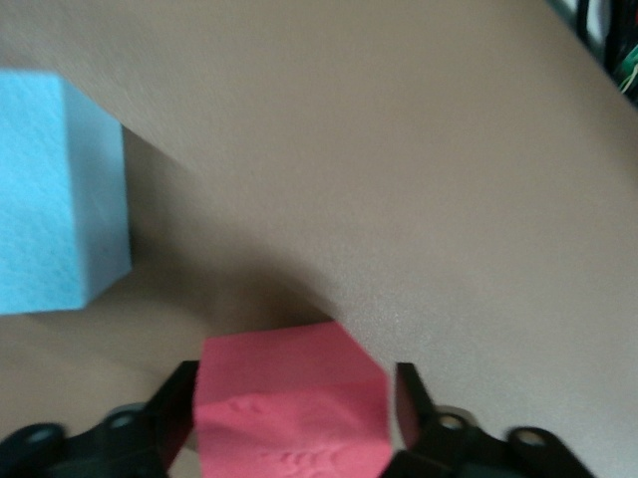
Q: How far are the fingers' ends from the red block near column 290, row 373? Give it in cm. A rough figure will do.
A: about 4 centimetres
